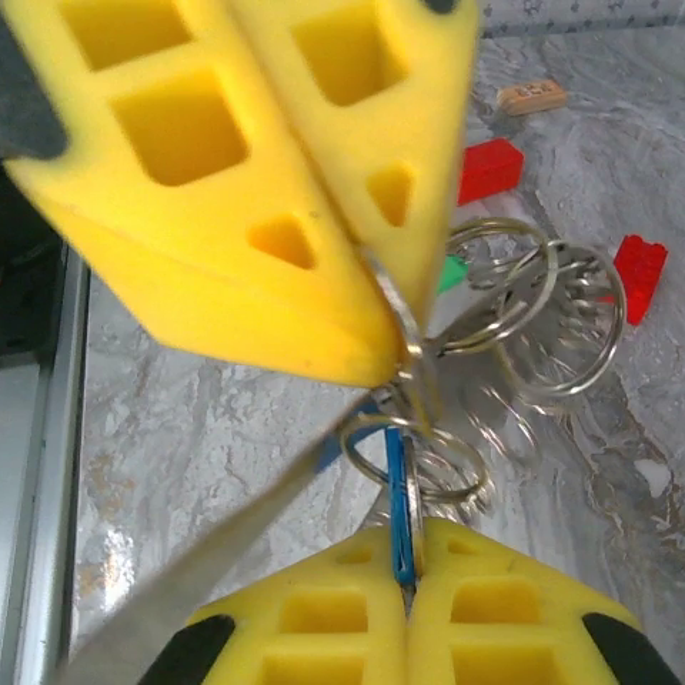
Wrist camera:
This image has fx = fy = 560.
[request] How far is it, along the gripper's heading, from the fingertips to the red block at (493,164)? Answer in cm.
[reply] 37.2 cm along the approach axis.
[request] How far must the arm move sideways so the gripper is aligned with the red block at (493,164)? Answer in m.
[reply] Just about 0.070 m to the right.
